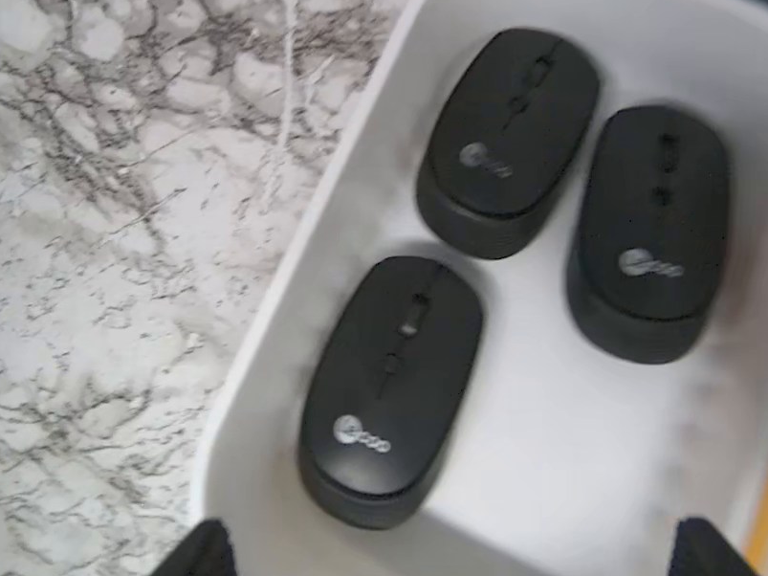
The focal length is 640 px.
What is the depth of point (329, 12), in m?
0.32
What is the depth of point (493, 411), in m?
0.27
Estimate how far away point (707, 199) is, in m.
0.25
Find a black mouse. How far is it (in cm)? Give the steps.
Pixel: (388, 382)
Edge pixels: (317, 368), (456, 413)
Size in pixels = sqrt((456 - 317)^2 + (413 - 368)^2) = 146 px
Actual size ≈ 5.5 cm
Depth = focal length * actual size / size in pixels = 640 * 5.5 / 146 = 24.1 cm
